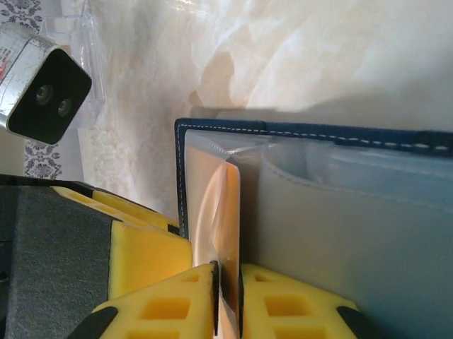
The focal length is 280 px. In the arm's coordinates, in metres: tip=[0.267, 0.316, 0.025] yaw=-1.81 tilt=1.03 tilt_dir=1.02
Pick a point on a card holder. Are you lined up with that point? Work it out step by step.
Card holder: at (351, 219)
Spot straight below the gripper: (228, 277)
Offset right in the picture ≈ 0.036 m
Offset up in the picture ≈ 0.029 m
Picture right, in the arm's axes = (cos(yaw), sin(yaw)) = (cos(-1.81), sin(-1.81)) = (-0.237, -0.972)
Picture up, in the arm's axes = (-sin(yaw), cos(yaw)) = (0.972, -0.237)
Move = offset right × picture right + offset up × picture up = 0.036 × (-0.237, -0.972) + 0.029 × (0.972, -0.237) = (0.020, -0.042) m
Target = tip + move = (0.267, 0.316) + (0.020, -0.042) = (0.287, 0.274) m
Length of the move = √(0.020² + (-0.042)²) = 0.047 m
Lined up (within 0.02 m)? 0.047 ≥ 0.02, so no
